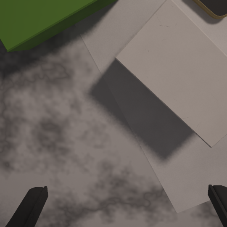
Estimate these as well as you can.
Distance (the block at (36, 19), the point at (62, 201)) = 184 mm
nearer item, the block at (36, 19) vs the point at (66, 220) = The block at (36, 19)
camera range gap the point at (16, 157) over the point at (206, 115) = 84 mm
